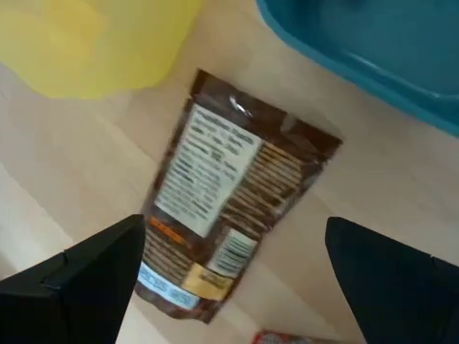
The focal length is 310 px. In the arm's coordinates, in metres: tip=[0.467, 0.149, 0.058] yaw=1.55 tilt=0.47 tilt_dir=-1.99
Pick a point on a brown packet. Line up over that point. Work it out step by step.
Brown packet: at (226, 200)
Going straight down, the gripper lands at: (272, 194)
Offset right in the picture ≈ -0.025 m
Offset up in the picture ≈ -0.005 m
Picture right, in the arm's axes = (cos(yaw), sin(yaw)) = (cos(1.55), sin(1.55)) = (0.021, 1.000)
Picture up, in the arm's axes = (-sin(yaw), cos(yaw)) = (-1.000, 0.021)
Move = offset right × picture right + offset up × picture up = -0.025 × (0.021, 1.000) + (-0.005) × (-1.000, 0.021) = (0.004, -0.025) m
Goal = tip + move = (0.467, 0.149) + (0.004, -0.025) = (0.471, 0.124) m
Distance to move = √(0.004² + (-0.025)²) = 0.025 m
Lined up already (within 0.02 m)? 0.025 ≥ 0.02, so no
